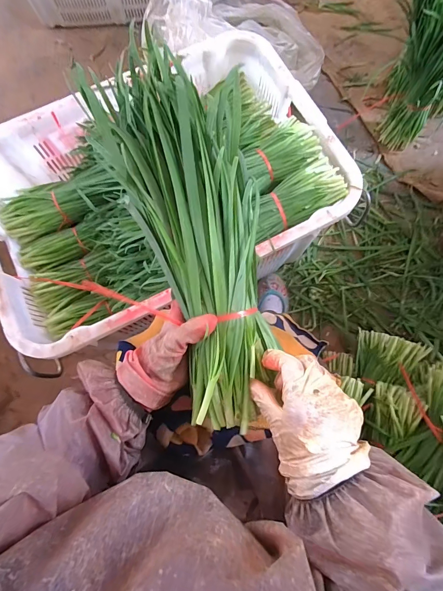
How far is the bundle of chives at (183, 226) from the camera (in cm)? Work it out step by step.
Edge pixels: (148, 34), (241, 433)
True size ≈ 42.8 cm
Apparent size = √((241 - 148)² + (433 - 34)²) = 410 px
Focal length ≈ 310 px
Depth = focal length · true size / apparent size = 310 · 42.8 / 410 = 32.4 cm
